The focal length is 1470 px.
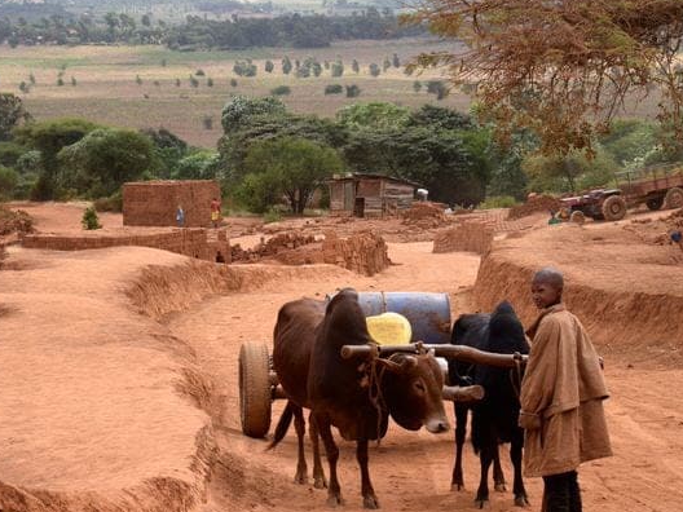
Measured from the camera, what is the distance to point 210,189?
148 feet

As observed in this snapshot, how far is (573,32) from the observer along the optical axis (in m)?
21.5

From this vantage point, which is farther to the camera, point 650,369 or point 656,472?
point 650,369

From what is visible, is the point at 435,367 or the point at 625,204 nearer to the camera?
the point at 435,367

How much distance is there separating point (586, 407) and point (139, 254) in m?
20.2

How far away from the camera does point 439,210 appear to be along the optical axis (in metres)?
57.5

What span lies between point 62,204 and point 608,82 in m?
43.1

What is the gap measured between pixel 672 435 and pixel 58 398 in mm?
5861

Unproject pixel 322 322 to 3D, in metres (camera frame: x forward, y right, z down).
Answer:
(11.66, -0.15, 0.53)

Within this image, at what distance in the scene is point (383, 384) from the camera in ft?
35.6

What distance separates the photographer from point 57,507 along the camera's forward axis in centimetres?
818

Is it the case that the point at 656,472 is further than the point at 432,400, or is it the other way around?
the point at 656,472

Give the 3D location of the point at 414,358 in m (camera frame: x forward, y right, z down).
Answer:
(10.48, 0.52, 0.73)

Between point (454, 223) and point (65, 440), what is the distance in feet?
147

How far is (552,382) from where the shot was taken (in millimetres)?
9336

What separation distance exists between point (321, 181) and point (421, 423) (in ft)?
176

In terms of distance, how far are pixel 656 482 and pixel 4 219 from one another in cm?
4396

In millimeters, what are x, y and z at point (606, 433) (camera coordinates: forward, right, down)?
(9502, 1712, 1151)

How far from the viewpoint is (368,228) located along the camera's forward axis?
2086 inches

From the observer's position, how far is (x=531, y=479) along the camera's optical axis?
1256cm

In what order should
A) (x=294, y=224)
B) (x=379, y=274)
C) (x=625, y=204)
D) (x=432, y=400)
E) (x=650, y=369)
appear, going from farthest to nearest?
(x=294, y=224) > (x=625, y=204) > (x=379, y=274) > (x=650, y=369) > (x=432, y=400)

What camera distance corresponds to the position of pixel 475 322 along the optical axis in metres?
12.5

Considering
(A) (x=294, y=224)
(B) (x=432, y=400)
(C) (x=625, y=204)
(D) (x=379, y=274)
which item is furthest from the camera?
(A) (x=294, y=224)
